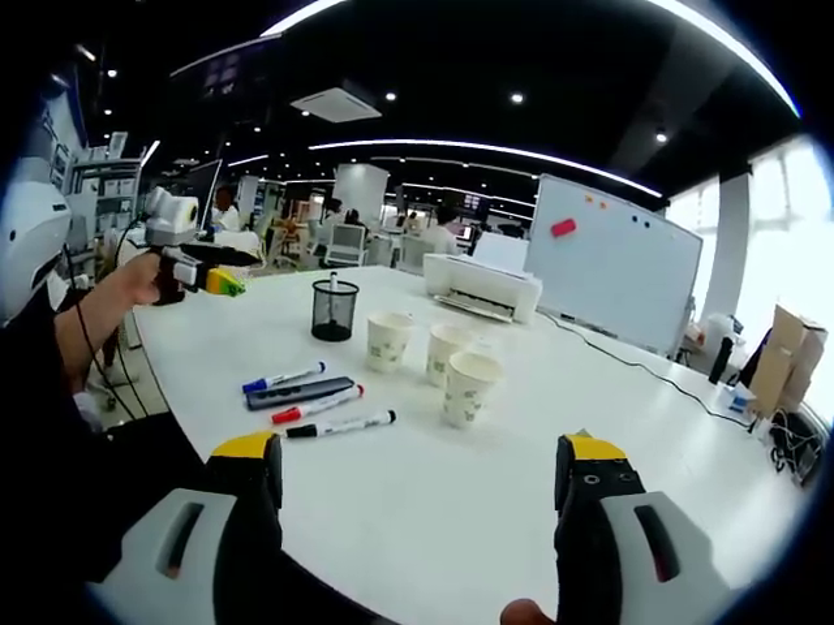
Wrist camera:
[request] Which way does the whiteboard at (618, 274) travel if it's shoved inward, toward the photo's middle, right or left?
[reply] Left
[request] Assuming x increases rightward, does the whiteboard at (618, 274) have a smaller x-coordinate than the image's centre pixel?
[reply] No
